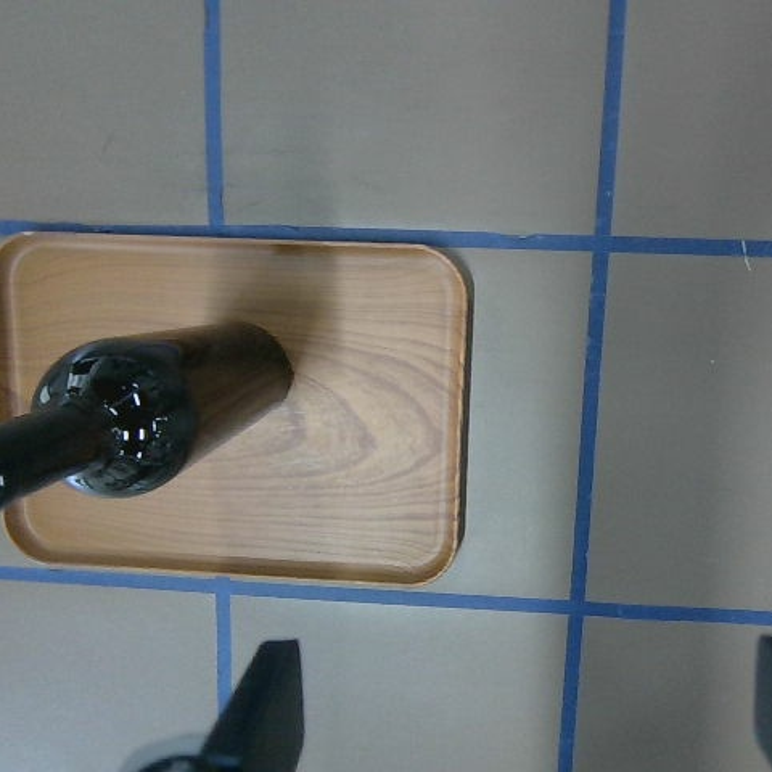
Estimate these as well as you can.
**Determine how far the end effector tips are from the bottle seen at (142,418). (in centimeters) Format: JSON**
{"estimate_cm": 22.1}

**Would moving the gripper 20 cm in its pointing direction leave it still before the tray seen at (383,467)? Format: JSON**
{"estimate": true}

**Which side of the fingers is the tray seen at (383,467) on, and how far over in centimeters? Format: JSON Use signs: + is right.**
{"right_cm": -6.7}

